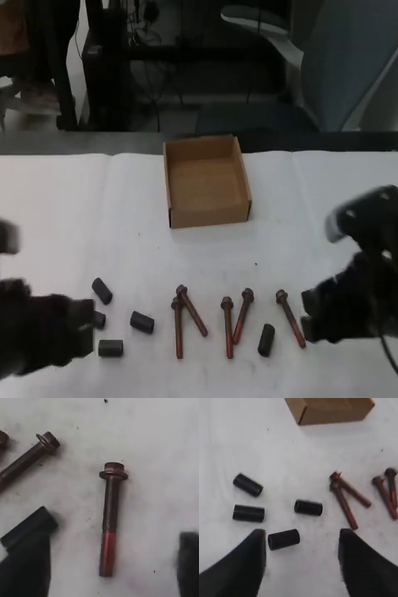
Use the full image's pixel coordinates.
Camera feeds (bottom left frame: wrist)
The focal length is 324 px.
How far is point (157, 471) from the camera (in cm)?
23.9
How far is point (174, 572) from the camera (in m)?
0.212
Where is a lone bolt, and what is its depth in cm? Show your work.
Location: (111, 519)
Edge pixels: (113, 462), (113, 574)
Span in the image = 574 − 462 = 112 px
True span ≈ 7.4 cm
Depth = focal length × true span / span in the image = 324 × 7.4 / 112 = 21.4 cm
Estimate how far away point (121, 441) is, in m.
0.248
